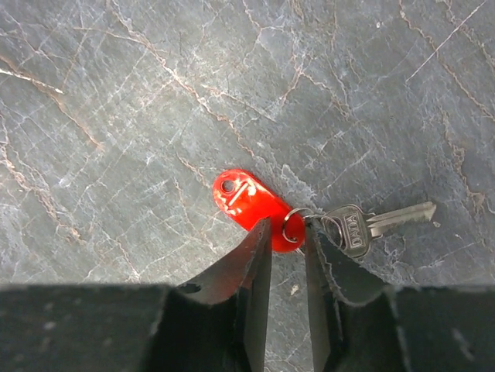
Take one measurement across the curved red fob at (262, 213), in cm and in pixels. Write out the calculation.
Real size ~ 4.9 cm
Endpoints: (217, 176), (299, 244)
Size in the image = sqrt((299 - 217)**2 + (244 - 176)**2) = 107 px
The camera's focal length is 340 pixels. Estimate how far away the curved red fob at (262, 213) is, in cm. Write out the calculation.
Distance = focal length * real size / size in the image = 340 * 4.9 / 107 = 15.6 cm
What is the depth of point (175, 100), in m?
0.150
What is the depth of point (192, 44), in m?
0.147
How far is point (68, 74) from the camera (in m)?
0.148
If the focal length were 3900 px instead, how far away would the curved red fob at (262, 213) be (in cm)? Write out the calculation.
Distance = focal length * real size / size in the image = 3900 * 4.9 / 107 = 178.6 cm
